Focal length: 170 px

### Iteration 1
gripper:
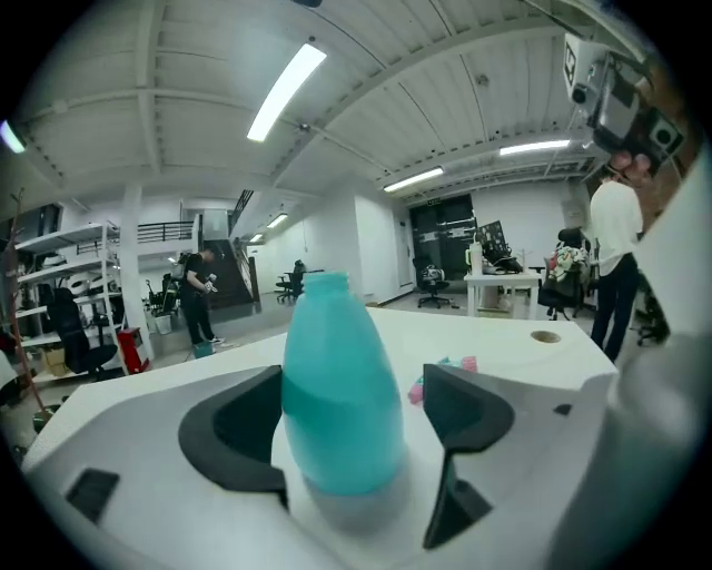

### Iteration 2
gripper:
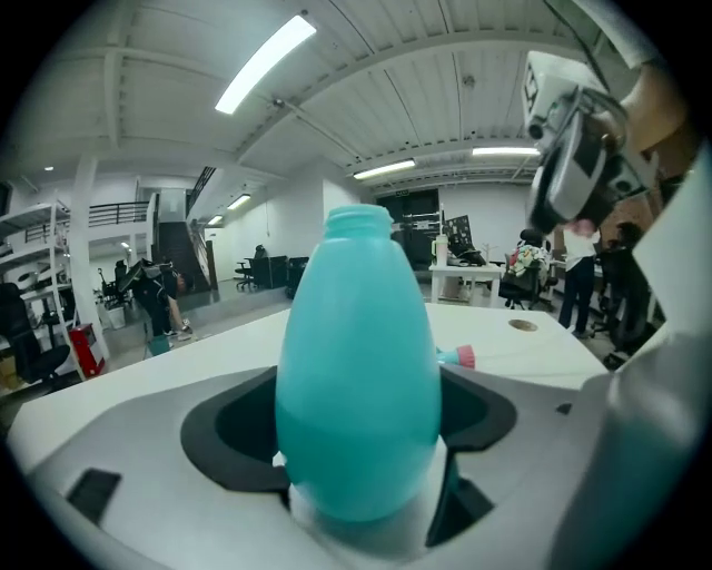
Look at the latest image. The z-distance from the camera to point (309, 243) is 11 feet.

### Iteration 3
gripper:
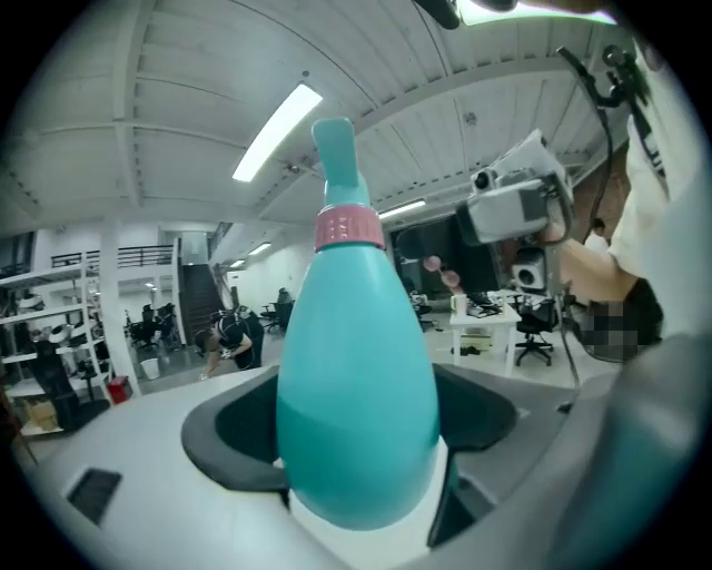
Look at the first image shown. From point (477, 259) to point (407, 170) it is 9 feet.
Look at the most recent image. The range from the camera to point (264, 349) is 10 feet.
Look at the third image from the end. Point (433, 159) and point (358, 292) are 10 feet apart.
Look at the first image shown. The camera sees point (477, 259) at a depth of 4 feet.
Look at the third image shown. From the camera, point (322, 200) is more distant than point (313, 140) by 5 feet.
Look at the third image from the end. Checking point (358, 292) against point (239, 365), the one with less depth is point (239, 365).
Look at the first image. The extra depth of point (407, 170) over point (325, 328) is 10 feet.
